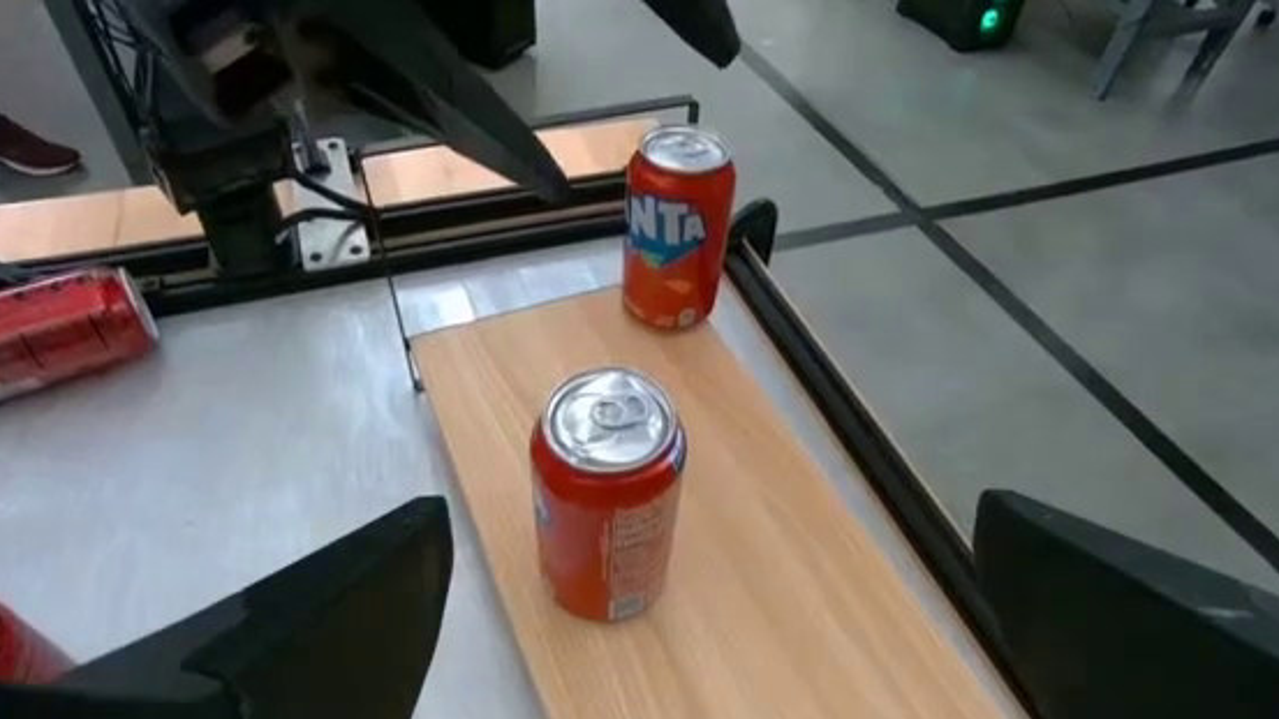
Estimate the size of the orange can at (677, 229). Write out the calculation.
True size: about 12.6 cm
Opposite edges: (671, 329), (685, 126)
Size in pixels = sqrt((685 - 671)^2 + (329 - 126)^2) = 203 px
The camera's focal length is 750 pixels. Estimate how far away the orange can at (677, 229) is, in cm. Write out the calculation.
Distance = focal length * true size / size in pixels = 750 * 12.6 / 203 = 46.6 cm
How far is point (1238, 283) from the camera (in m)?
2.046
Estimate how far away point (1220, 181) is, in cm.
240.9
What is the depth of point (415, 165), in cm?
70.7
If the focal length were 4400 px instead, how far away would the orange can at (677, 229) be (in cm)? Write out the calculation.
Distance = focal length * true size / size in pixels = 4400 * 12.6 / 203 = 273.1 cm
